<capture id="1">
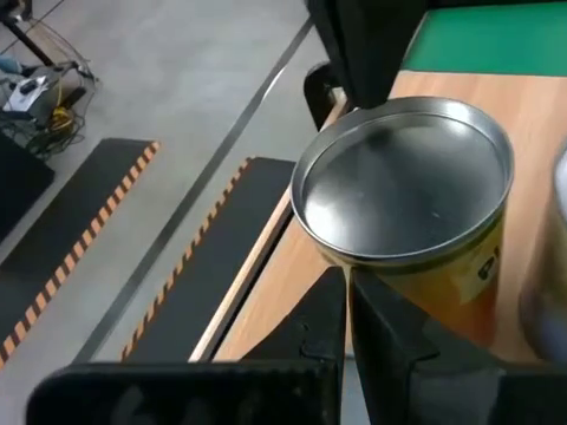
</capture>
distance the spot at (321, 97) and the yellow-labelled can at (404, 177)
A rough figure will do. Around 0.3 m, point to point.
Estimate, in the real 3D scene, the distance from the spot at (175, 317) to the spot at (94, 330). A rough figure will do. The distance is about 0.4 m.
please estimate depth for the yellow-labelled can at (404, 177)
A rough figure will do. Its depth is about 0.1 m.
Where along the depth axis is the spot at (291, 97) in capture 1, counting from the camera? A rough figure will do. It's roughly 1.8 m from the lens.
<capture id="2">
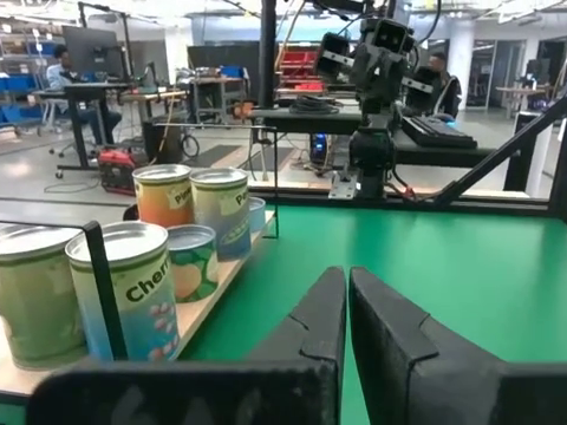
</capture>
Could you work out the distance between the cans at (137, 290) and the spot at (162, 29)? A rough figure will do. Approximately 5.5 m.
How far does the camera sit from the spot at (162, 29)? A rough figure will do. Somewhere near 5.0 m.
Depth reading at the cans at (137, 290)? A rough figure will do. About 0.3 m.
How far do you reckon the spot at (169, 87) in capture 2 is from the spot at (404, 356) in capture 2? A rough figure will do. roughly 5.6 m
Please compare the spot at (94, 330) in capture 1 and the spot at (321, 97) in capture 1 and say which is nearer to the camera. The spot at (321, 97) in capture 1, by the look of it.
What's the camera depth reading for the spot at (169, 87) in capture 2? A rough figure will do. Around 5.2 m.
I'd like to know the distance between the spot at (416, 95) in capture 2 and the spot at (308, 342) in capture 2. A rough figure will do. Roughly 0.6 m in a straight line.
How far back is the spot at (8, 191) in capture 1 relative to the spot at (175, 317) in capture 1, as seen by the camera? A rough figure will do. About 0.7 m.
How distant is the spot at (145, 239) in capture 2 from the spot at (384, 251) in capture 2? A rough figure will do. 0.4 m or so.
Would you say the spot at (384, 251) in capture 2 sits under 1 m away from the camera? yes
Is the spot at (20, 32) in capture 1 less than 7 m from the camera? yes
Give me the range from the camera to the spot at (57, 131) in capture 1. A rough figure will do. Around 2.5 m.
